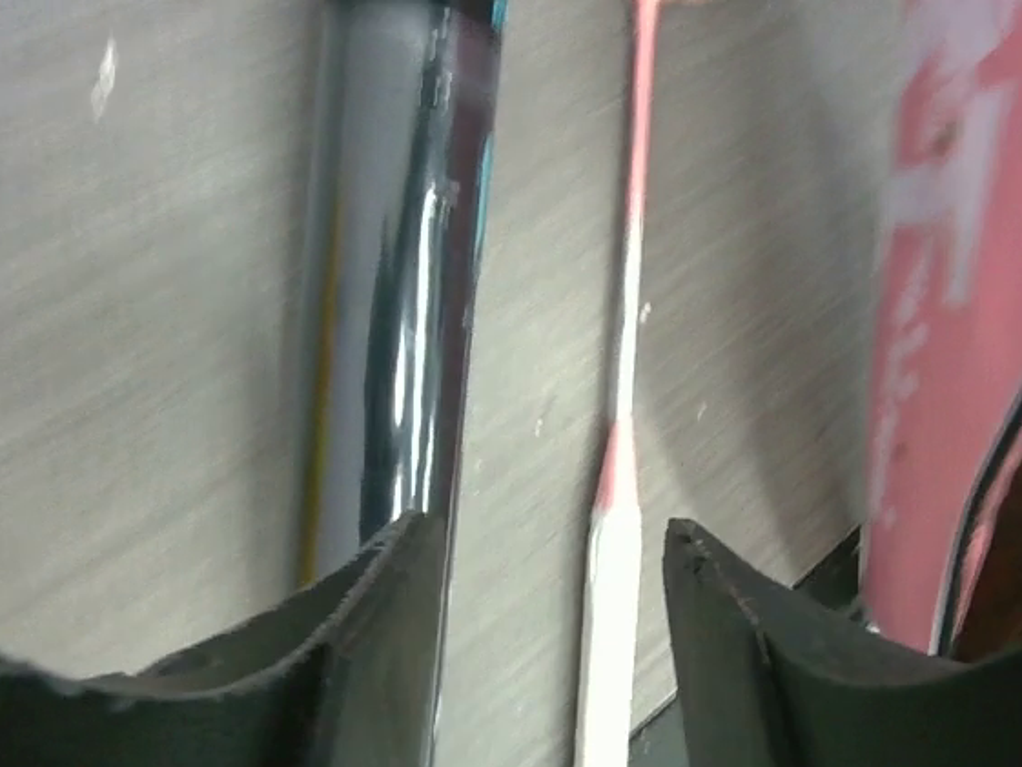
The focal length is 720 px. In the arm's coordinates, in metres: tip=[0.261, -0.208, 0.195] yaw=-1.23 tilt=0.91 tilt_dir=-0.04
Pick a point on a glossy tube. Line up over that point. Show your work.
Glossy tube: at (410, 68)
Spot straight below the gripper: (407, 473)
Gap right in the picture ≈ 0.000 m
Gap up in the picture ≈ 0.141 m
Picture right, in the arm's axes = (cos(yaw), sin(yaw)) = (cos(-1.23), sin(-1.23)) = (0.334, -0.942)
Picture up, in the arm's axes = (-sin(yaw), cos(yaw)) = (0.942, 0.334)
Move = gap right * picture right + gap up * picture up = 0.000 * (0.334, -0.942) + 0.141 * (0.942, 0.334) = (0.133, 0.047) m
New position = tip + move = (0.261, -0.208) + (0.133, 0.047) = (0.394, -0.161) m
Distance to move = sqrt(0.133^2 + 0.047^2) = 0.141 m
Lined up before moving (within 0.02 m)? 0.141 >= 0.02, so no
